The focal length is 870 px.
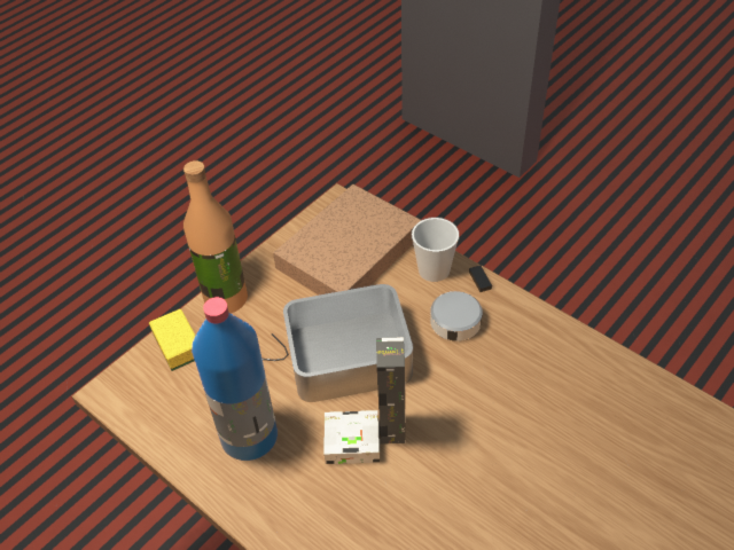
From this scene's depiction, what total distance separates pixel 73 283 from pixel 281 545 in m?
1.699

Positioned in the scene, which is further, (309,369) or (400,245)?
(400,245)

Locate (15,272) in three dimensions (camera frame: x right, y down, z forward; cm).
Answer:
(-109.8, -0.9, 272.2)

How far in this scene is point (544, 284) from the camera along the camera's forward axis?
8.567 feet

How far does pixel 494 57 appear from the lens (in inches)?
105.04

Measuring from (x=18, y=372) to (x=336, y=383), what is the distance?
146.5 centimetres

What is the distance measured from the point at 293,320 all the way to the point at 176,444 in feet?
0.895

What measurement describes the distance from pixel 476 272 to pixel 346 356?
0.282 metres

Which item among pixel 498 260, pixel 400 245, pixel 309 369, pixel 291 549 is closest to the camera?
pixel 291 549

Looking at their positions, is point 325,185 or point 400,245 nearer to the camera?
point 400,245

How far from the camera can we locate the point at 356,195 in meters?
1.615

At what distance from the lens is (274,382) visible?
4.585ft

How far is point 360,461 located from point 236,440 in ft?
0.607

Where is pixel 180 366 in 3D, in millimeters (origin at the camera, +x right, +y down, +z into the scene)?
(-303, 148, 1419)

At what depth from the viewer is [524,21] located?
2506 millimetres

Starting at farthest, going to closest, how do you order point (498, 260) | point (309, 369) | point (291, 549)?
point (498, 260) > point (309, 369) > point (291, 549)

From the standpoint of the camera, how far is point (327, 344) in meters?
1.440

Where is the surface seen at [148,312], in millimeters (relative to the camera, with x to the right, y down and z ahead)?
(-650, 111, 2595)

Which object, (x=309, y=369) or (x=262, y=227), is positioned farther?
(x=262, y=227)

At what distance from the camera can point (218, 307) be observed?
110.0 cm

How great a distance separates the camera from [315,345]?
1.439 meters

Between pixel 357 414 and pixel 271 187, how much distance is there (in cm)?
172.7

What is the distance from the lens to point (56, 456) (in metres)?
2.282
